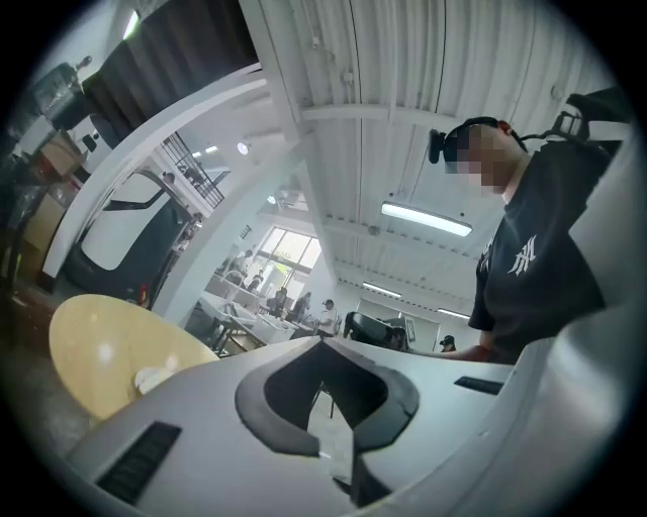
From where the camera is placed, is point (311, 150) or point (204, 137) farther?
point (204, 137)

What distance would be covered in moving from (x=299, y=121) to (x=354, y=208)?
1.510 meters

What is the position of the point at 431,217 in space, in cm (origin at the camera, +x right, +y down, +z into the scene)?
(124.7, -47.9, 153.2)

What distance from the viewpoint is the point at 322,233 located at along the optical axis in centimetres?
310.6

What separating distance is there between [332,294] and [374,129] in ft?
13.391

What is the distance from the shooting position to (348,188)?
2121 mm

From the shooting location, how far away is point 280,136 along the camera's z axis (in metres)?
4.045

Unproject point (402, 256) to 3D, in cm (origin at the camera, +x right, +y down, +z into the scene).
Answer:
(167.8, -3.7, 302.7)

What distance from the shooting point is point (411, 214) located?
163.5 cm

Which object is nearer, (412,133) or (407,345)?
(407,345)

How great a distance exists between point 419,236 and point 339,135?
197.4 cm

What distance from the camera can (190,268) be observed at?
846 millimetres

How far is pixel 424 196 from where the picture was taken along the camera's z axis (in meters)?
1.684

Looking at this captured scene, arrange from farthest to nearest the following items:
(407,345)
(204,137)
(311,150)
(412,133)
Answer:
1. (204,137)
2. (311,150)
3. (412,133)
4. (407,345)

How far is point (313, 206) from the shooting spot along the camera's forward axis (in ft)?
7.954

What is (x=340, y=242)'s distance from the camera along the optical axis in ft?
11.812

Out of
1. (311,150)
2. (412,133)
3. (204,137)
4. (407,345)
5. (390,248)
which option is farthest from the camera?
(204,137)

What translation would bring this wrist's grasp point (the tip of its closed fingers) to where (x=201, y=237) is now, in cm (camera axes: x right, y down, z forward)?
(-91.7, -21.0, 84.9)

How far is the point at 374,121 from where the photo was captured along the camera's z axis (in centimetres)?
119.1

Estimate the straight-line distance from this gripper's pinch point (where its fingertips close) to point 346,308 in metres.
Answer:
4.516

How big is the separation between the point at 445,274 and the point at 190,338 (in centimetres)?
400.5

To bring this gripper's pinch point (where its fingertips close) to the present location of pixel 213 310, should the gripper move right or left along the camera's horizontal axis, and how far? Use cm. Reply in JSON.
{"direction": "left", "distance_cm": 79.6}

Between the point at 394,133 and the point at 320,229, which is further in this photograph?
the point at 320,229

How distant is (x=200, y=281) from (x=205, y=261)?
15.7cm

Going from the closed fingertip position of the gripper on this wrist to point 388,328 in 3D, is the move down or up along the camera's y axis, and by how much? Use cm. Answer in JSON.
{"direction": "down", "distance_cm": 8.6}

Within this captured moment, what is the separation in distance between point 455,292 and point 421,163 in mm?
3621

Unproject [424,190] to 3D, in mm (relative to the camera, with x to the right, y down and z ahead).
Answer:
(1252, -856, 1615)
